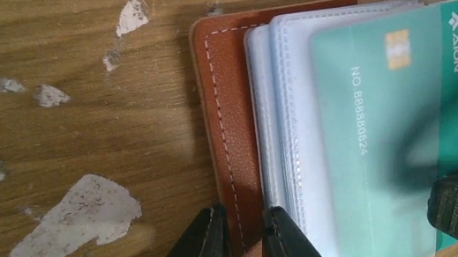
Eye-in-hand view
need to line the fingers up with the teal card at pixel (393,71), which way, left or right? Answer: right
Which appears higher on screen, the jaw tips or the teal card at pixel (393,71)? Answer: the teal card at pixel (393,71)
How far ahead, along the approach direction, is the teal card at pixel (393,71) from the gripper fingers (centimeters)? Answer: around 2.5 centimeters
